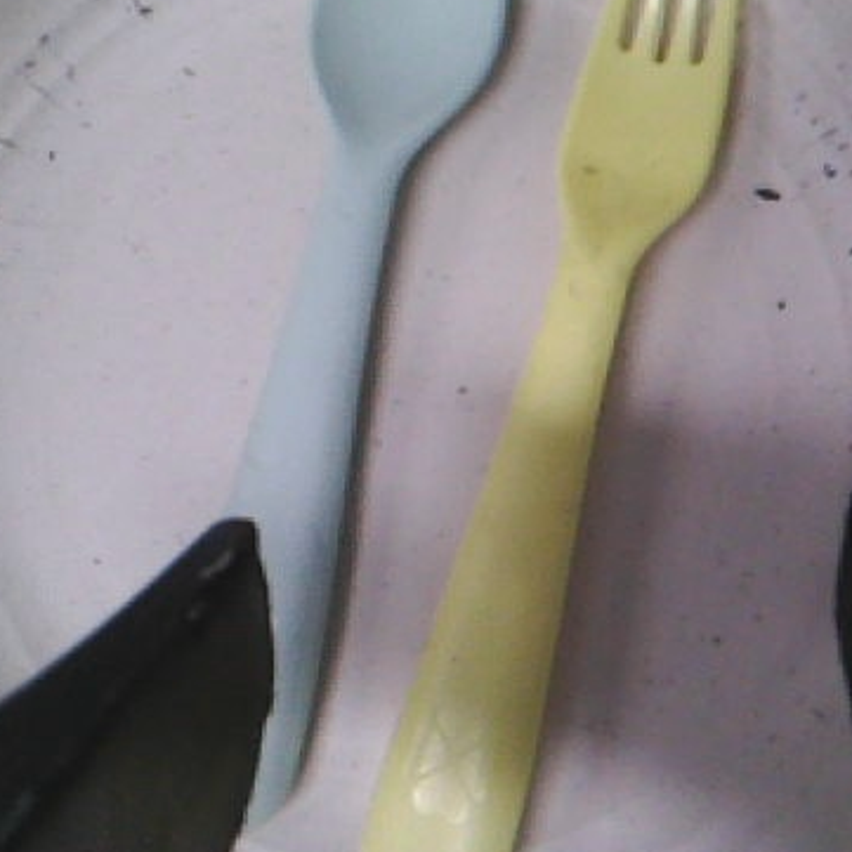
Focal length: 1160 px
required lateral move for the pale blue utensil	left
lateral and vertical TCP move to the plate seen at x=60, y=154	left: 9.0 centimeters, up: 1.8 centimeters
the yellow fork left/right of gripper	right
